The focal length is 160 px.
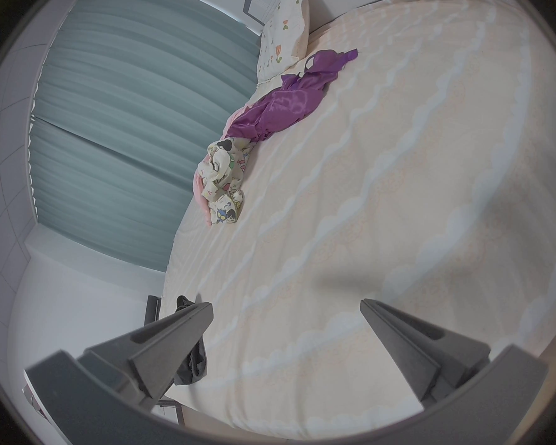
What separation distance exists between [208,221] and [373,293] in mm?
464

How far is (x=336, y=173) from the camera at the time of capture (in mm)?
164

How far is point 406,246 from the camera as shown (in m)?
0.092

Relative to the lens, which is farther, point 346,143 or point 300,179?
point 300,179

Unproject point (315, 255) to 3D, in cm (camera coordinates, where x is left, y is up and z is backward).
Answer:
(-3.6, -3.1, -15.1)

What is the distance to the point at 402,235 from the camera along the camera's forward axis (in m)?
0.096

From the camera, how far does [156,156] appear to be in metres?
1.312

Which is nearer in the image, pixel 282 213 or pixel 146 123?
pixel 282 213

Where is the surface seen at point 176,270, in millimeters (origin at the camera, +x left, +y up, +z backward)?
(550, -261, -782)

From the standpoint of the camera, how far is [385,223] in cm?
10.9

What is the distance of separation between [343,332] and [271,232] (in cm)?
14.8

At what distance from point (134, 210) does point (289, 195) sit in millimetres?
2212

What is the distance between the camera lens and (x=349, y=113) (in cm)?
17.5

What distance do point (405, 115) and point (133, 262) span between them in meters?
3.160

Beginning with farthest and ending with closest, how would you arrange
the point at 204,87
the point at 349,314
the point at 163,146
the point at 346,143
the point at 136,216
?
the point at 136,216, the point at 163,146, the point at 204,87, the point at 346,143, the point at 349,314

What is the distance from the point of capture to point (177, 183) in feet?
5.116

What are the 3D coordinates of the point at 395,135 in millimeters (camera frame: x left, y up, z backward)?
(-109, 81, -119)

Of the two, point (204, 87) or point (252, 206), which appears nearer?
point (252, 206)

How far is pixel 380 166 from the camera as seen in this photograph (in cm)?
12.5

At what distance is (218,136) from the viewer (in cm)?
139.0

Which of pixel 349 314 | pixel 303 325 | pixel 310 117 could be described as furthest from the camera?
pixel 310 117

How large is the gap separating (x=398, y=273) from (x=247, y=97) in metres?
1.677

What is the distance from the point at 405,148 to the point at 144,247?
2768 mm
